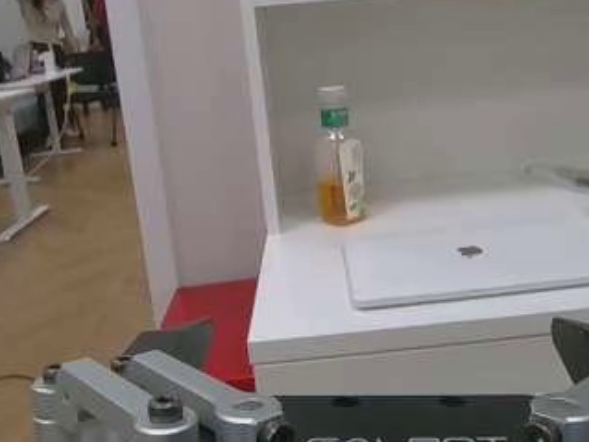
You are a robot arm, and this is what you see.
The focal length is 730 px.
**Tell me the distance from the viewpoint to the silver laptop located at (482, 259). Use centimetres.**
About 87.3 centimetres.

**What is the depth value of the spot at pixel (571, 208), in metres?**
About 1.047 metres.

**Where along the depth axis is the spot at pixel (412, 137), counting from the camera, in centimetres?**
About 126.5 centimetres.

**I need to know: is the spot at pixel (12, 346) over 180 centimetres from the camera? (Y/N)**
Y.

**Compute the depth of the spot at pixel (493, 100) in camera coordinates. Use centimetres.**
About 124.1 centimetres.

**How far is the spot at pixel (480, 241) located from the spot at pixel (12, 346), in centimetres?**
About 214.6 centimetres.

